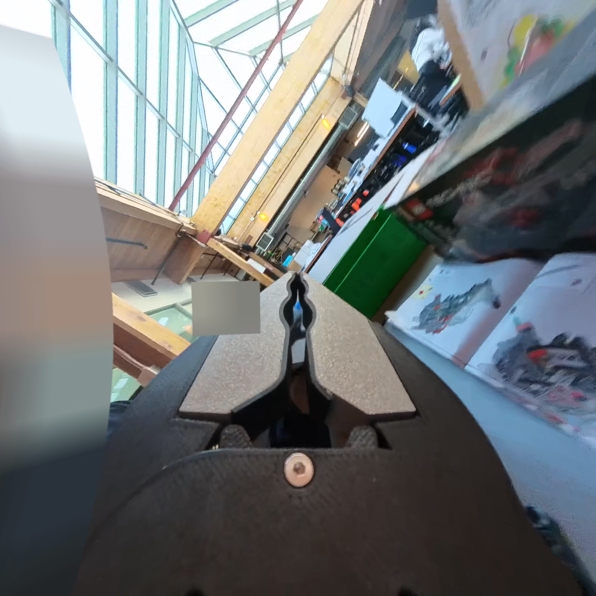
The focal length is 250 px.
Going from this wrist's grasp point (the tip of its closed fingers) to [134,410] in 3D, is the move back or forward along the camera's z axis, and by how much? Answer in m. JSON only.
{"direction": "back", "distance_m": 0.088}

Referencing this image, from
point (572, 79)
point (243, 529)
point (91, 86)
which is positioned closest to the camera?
point (243, 529)

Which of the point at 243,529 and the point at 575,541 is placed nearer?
the point at 243,529

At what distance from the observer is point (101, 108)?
3.85 metres

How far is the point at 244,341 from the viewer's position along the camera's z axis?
86mm

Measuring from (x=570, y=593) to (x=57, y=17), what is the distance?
547.1 cm

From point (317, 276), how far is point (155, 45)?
240.90 inches

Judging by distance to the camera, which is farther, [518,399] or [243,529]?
[518,399]

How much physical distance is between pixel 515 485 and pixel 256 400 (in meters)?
0.21

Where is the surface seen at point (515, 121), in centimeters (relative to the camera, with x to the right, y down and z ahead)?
(14.0, -11.3, 16.0)

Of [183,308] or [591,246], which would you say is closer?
[591,246]

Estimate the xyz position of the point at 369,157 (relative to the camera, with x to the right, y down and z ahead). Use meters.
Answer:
(1.005, -1.968, 3.512)

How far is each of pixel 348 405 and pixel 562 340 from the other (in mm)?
219

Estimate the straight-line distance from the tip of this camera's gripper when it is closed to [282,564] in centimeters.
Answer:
12.7

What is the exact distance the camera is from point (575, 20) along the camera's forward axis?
0.21 m

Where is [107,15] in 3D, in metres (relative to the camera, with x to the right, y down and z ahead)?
(-2.752, -4.091, 3.619)

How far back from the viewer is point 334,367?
0.08 metres

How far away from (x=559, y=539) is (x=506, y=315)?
0.531ft

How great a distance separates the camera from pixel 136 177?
15.852 ft

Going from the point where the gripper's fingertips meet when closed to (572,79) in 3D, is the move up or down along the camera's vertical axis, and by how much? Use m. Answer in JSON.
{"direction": "up", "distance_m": 0.101}

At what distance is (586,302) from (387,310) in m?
0.32

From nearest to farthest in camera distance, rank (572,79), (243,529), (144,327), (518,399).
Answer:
1. (243,529)
2. (572,79)
3. (518,399)
4. (144,327)

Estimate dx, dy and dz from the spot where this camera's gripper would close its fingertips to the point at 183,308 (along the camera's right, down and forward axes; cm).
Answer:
(-222.0, 21.6, 471.5)

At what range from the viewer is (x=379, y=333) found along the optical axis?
9.0cm

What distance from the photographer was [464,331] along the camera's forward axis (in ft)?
0.89

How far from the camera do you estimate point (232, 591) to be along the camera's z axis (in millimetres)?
36

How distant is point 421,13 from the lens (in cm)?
150.0
